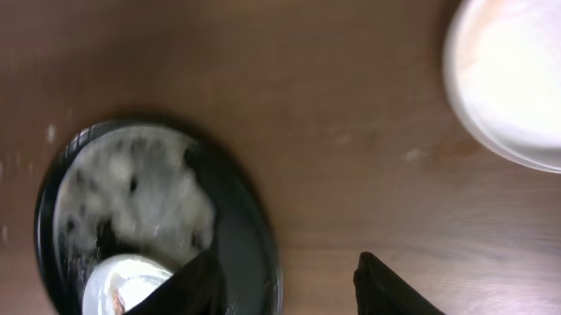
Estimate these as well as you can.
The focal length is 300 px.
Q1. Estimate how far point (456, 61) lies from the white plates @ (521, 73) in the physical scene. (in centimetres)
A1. ~5.2 cm

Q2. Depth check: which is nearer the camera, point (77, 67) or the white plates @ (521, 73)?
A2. the white plates @ (521, 73)

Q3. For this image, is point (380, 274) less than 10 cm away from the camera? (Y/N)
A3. Y

